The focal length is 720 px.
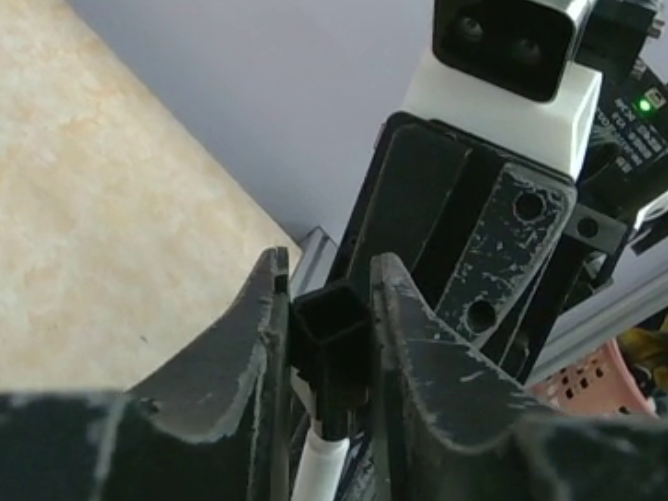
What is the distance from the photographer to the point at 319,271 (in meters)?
0.81

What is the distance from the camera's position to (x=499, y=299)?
19.5 cm

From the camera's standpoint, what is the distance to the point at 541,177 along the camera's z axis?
19.7cm

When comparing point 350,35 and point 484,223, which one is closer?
point 484,223

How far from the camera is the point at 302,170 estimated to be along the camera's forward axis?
2.701 ft

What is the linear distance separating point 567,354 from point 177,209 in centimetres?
48.0

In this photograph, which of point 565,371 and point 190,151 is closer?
point 190,151

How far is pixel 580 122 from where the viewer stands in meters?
0.21

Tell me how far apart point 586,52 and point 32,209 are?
453 millimetres

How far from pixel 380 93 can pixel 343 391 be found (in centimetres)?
66.2

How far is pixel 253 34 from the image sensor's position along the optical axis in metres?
0.76

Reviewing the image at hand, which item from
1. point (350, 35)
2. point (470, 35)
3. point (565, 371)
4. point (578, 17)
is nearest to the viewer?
point (578, 17)

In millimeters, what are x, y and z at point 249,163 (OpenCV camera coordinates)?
(-98, -102, 830)

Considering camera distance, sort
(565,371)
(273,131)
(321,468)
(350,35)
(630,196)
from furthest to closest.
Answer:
(565,371)
(273,131)
(350,35)
(630,196)
(321,468)

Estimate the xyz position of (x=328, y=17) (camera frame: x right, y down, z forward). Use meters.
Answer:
(-0.006, -0.246, 0.742)

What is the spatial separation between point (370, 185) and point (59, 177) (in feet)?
1.44

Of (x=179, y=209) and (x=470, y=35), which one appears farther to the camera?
(x=179, y=209)

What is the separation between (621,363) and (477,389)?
0.85 metres

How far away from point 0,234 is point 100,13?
1.242 ft

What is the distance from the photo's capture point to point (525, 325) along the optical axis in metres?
0.23

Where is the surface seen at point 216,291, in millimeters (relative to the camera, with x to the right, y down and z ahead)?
(-107, 36, 657)

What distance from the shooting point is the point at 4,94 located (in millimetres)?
585

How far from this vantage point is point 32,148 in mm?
575
